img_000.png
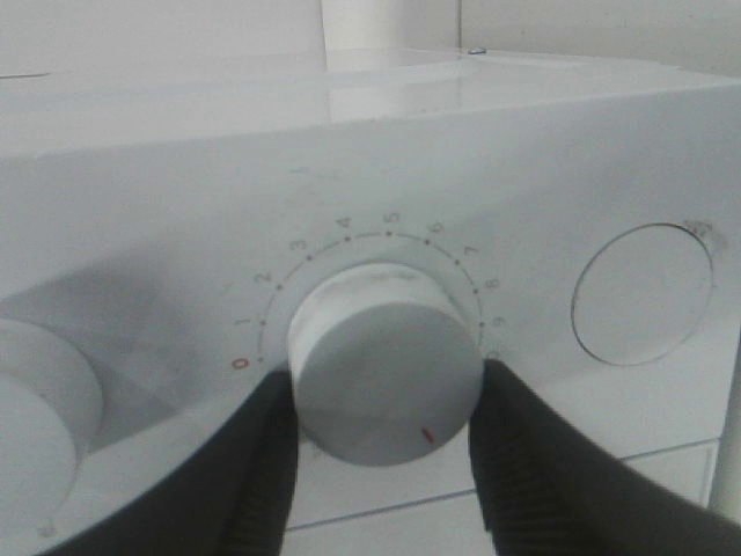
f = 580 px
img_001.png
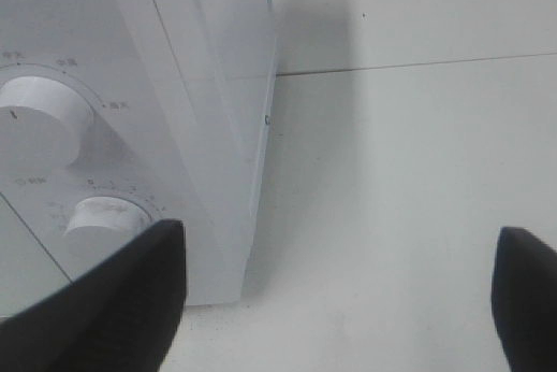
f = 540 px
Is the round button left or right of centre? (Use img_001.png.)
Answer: Left.
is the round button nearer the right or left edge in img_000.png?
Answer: Right.
